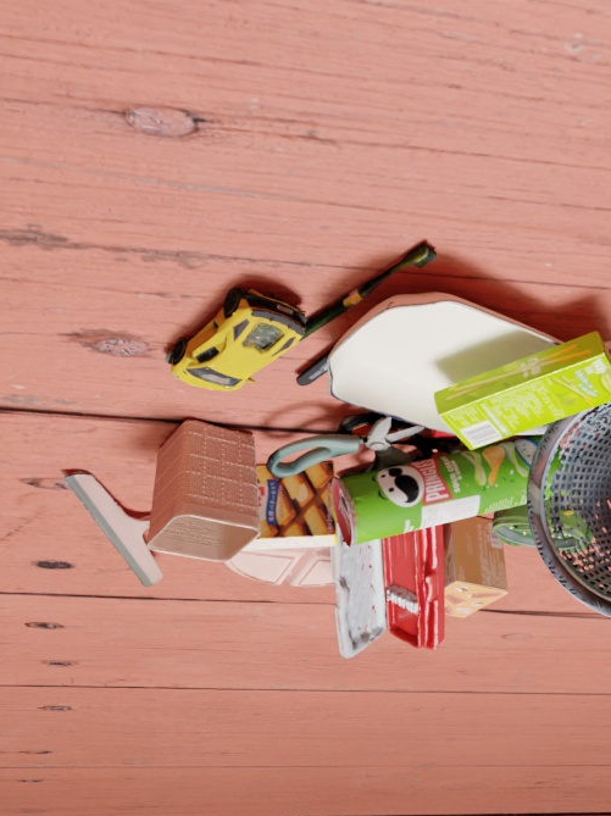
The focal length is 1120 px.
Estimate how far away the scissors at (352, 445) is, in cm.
111.2
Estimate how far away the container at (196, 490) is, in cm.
111.1
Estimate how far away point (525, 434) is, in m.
1.10
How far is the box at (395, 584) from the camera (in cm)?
126.7
